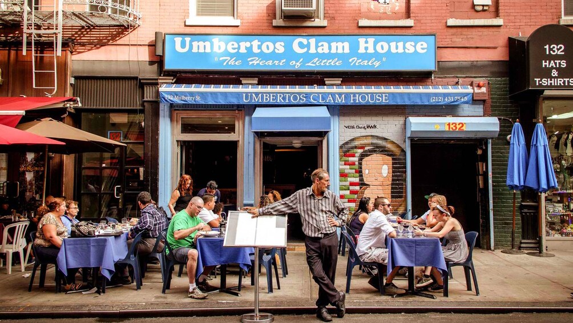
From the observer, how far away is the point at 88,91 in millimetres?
10523

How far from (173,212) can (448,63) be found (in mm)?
6855

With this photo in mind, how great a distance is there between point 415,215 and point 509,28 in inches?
186

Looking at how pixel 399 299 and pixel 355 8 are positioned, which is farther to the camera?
pixel 355 8

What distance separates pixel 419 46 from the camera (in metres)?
10.4

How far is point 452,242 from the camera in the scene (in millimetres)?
6801

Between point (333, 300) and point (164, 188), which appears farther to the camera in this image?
point (164, 188)

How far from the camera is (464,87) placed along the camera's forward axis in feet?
33.8

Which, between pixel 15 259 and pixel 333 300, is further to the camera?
pixel 15 259

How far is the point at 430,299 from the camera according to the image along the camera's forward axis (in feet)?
20.9

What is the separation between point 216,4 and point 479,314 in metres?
8.57

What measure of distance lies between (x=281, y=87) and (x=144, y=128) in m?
3.21

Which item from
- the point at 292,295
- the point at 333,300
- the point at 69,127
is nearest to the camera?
the point at 333,300

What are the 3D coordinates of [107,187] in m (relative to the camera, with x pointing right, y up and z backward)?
(-4.06, -0.59, -10.62)

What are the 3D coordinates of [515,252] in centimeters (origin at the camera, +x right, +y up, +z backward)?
(483, -193, -991)

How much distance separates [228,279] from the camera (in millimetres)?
7590

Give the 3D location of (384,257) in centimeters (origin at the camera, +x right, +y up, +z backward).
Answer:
(139, -135, -662)

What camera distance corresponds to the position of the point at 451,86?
33.9ft

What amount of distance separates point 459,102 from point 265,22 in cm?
467

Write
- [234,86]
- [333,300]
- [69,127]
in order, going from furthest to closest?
[234,86], [69,127], [333,300]

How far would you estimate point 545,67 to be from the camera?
9.72m

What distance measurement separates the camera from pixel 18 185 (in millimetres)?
10312

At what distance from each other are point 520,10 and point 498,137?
2952 mm
